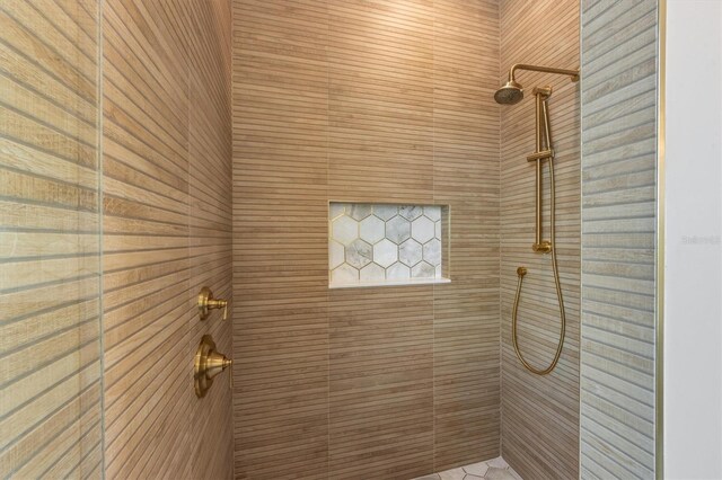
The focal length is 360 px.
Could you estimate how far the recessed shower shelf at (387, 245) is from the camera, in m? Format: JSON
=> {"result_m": 1.868}
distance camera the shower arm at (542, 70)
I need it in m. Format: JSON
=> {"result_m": 1.497}
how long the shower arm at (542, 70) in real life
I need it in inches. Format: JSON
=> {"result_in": 10.9}
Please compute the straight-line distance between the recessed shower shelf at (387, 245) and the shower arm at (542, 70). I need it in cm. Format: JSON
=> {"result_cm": 101.5}
